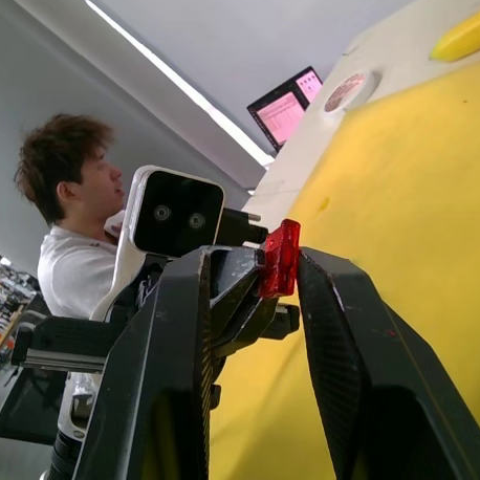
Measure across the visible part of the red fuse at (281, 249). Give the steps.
Real size ≈ 1.9 cm
Edges: (276, 297), (285, 220)
Size in pixels = √((285 − 276)² + (297 − 220)²) = 78 px
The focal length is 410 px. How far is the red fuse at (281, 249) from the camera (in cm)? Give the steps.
Depth = focal length × real size ÷ size in pixels = 410 × 1.9 ÷ 78 = 10.0 cm
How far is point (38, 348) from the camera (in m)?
0.14
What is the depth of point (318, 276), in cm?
8.4
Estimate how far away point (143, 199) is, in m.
0.21
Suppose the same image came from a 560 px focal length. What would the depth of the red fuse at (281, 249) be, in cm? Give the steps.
Depth = focal length × real size ÷ size in pixels = 560 × 1.9 ÷ 78 = 13.6 cm
